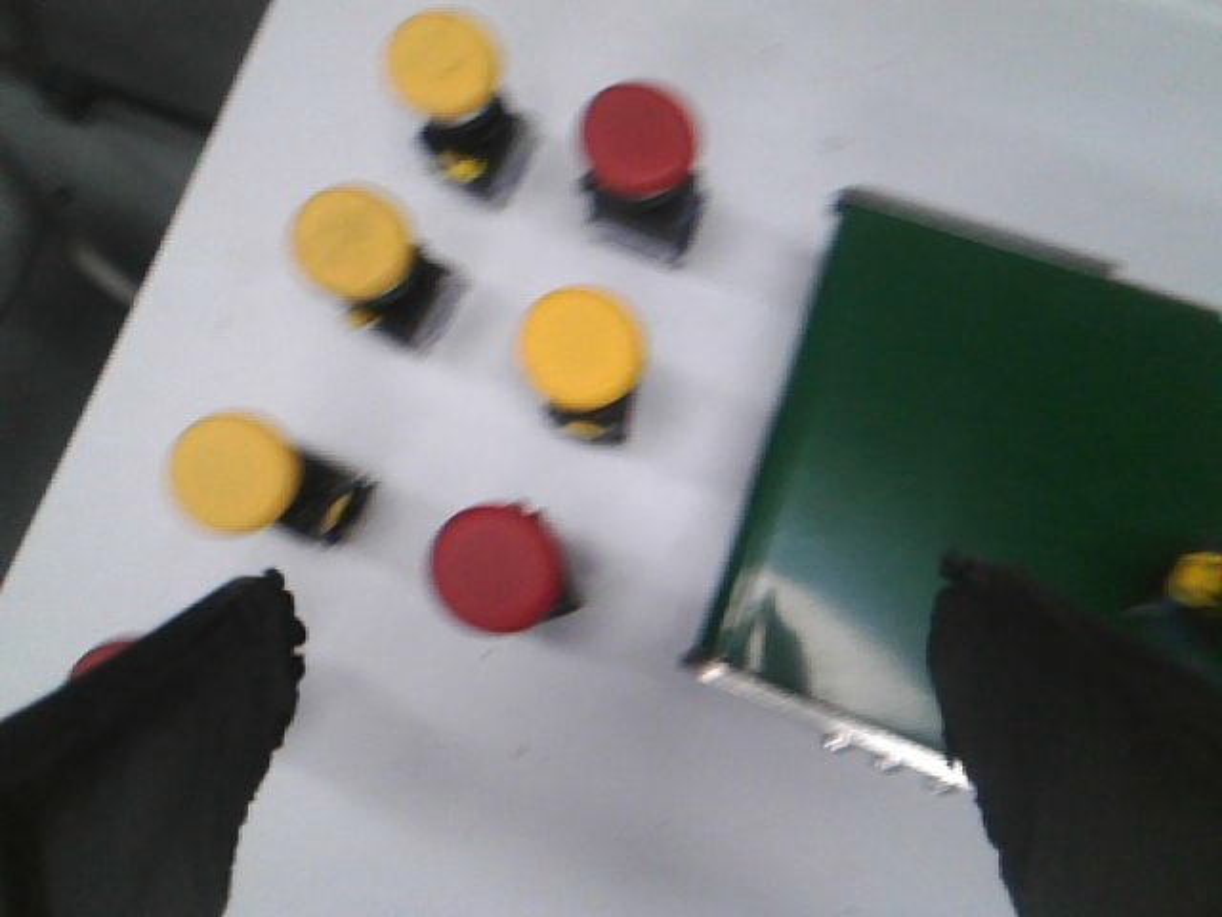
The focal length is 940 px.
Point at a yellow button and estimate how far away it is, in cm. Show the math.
Pixel: (235, 472)
Edges: (189, 427), (278, 517)
Size in the image = √((278 - 189)² + (517 - 427)²) = 127 px
Actual size ≈ 3.8 cm
Depth = focal length · actual size / size in the image = 940 · 3.8 / 127 = 28.1 cm
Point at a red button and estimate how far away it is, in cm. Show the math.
Pixel: (638, 132)
Edges: (639, 83), (639, 197)
Size in the image = 197 - 83 = 114 px
Actual size ≈ 3.6 cm
Depth = focal length · actual size / size in the image = 940 · 3.6 / 114 = 29.7 cm
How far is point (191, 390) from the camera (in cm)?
35.9
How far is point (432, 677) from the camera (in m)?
0.332
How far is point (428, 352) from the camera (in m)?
0.351
